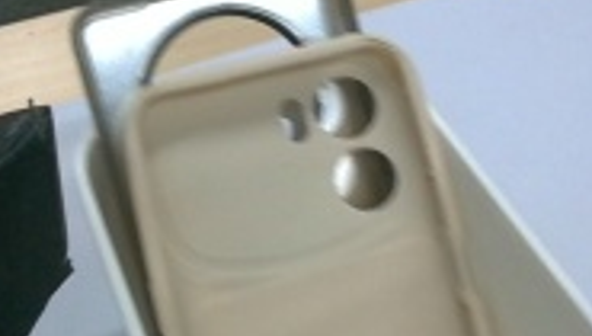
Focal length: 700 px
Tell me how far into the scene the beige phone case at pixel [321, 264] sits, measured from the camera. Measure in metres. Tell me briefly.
Looks like 0.193m.
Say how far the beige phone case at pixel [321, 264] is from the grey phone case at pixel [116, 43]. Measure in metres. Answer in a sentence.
I get 0.080m.
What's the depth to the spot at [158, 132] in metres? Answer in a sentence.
It's roughly 0.185m from the lens.
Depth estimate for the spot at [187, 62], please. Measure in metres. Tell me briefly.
Roughly 0.381m from the viewpoint.
